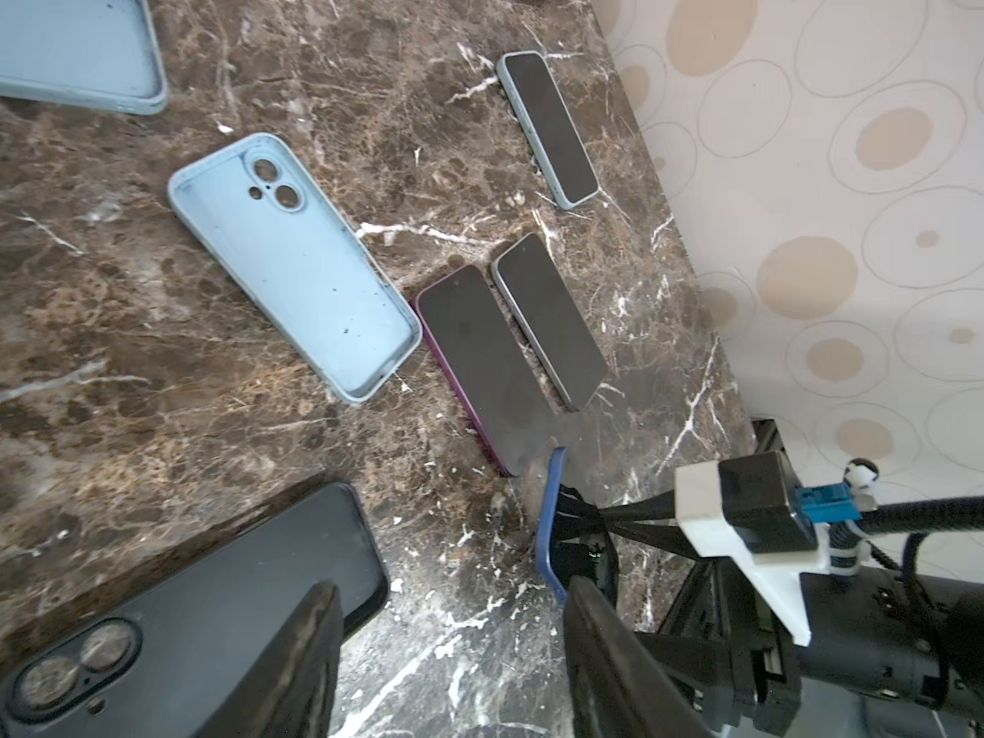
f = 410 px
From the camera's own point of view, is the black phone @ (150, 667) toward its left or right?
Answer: left
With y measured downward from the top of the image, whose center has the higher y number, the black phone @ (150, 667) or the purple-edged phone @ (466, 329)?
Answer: the black phone
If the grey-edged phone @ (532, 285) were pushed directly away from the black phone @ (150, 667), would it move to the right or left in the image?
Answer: right
